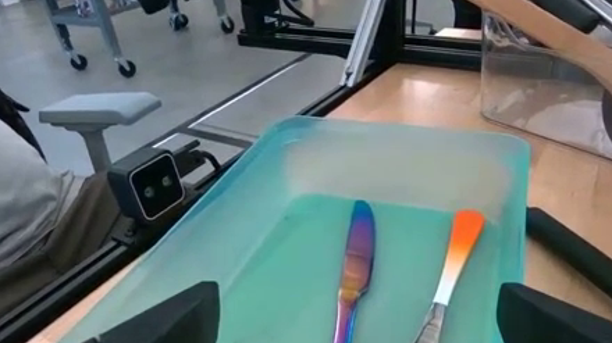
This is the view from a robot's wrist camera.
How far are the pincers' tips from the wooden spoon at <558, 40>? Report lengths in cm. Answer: The wooden spoon at <558, 40> lies roughly 37 cm from the fingertips.
